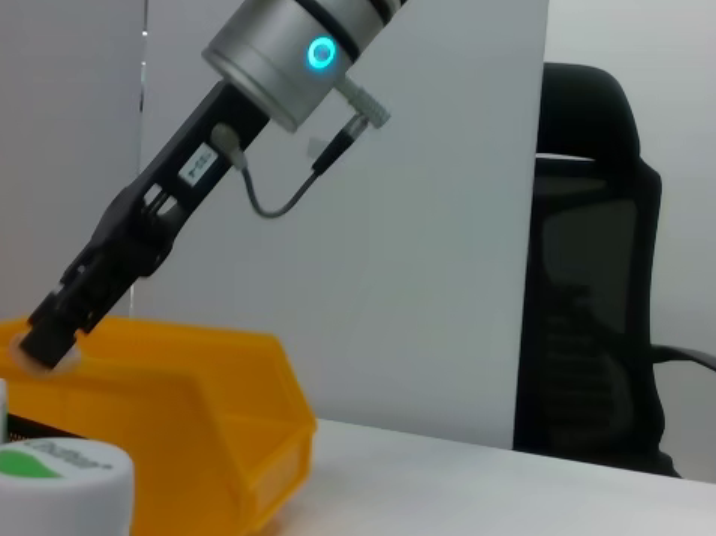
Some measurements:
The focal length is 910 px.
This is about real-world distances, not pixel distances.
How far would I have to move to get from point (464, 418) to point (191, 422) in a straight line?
Roughly 16.5in
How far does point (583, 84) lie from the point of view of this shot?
Roughly 72.2in
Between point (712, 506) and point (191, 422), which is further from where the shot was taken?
Point (712, 506)
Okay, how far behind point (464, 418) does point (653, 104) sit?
Roughly 65.2in
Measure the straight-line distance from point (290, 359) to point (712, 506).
Roughly 15.7in
